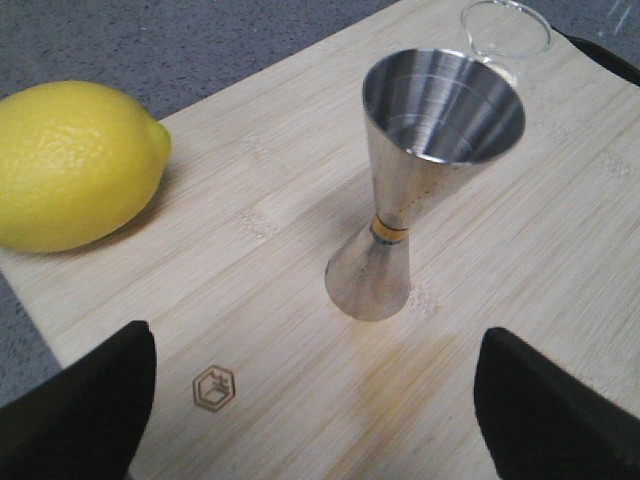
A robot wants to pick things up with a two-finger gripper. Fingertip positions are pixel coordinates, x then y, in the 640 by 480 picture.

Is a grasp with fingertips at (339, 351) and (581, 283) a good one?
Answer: No

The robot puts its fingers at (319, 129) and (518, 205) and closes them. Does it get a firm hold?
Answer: Yes

